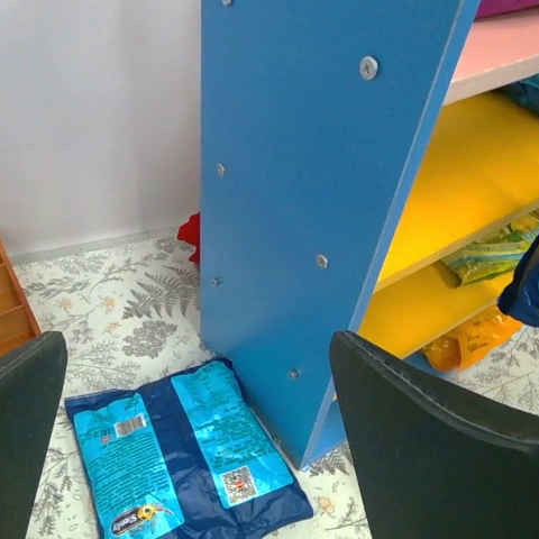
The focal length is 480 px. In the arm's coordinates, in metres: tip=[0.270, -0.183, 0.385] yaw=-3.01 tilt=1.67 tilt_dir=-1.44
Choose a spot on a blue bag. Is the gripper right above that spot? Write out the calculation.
Blue bag: pixel (190, 477)
Where the gripper would land: below the image
Offset right in the image: about -0.006 m
Offset up in the image: about 0.095 m
Image right, in the arm's axes = (cos(yaw), sin(yaw)) = (cos(-3.01), sin(-3.01)) = (-0.991, -0.131)
Image up, in the arm's axes = (-sin(yaw), cos(yaw)) = (0.131, -0.991)
Move = offset right * image right + offset up * image up = -0.006 * (-0.991, -0.131) + 0.095 * (0.131, -0.991) = (0.018, -0.093) m
Target = tip + move = (0.270, -0.183) + (0.018, -0.093) = (0.288, -0.276) m
Length of the move = sqrt(0.018^2 + (-0.093)^2) = 0.095 m
Lined up (within 0.02 m)? 0.095 >= 0.02, so no
